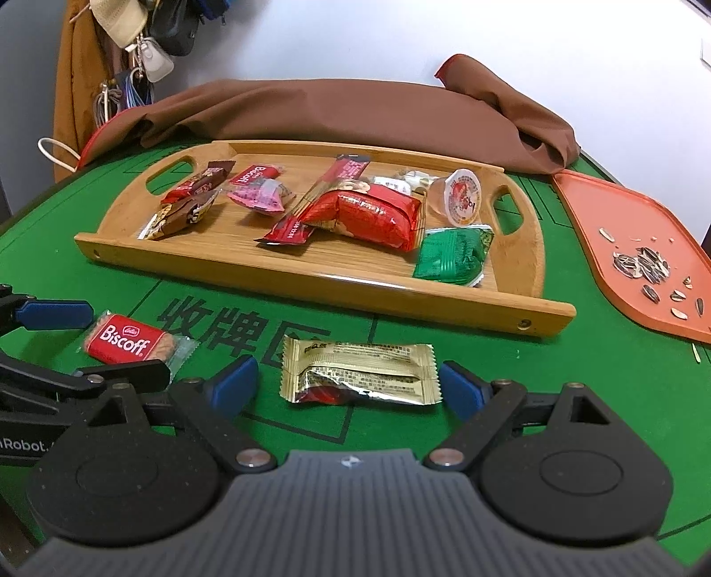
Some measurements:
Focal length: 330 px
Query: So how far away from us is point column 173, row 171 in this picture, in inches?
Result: I'd say 15.5 inches.
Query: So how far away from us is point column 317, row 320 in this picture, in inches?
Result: I'd say 7.6 inches.
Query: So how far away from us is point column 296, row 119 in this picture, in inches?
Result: I'd say 17.6 inches.
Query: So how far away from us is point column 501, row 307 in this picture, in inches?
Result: I'd say 6.6 inches.
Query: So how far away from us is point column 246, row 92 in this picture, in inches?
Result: I'd say 17.7 inches.
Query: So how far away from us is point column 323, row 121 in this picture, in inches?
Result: I'd say 17.3 inches.
